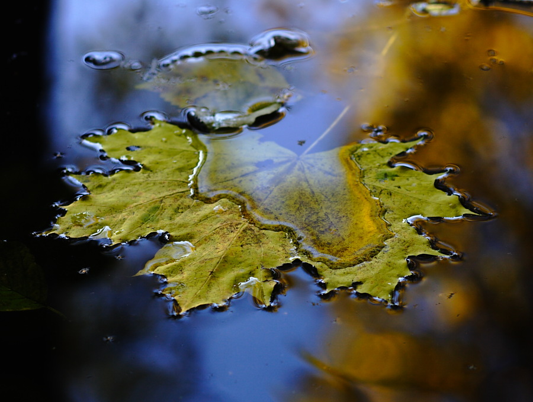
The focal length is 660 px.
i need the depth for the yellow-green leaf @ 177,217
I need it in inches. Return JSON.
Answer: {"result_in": 8.9}
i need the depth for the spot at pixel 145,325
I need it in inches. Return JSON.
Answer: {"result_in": 8.3}
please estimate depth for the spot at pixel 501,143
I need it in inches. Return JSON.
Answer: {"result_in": 10.1}
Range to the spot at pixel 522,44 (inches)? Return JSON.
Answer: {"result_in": 12.0}
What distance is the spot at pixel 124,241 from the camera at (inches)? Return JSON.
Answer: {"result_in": 8.8}
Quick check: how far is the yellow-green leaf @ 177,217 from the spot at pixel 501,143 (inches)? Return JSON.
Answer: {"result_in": 5.1}
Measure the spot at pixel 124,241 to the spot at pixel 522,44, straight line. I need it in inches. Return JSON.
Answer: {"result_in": 8.1}
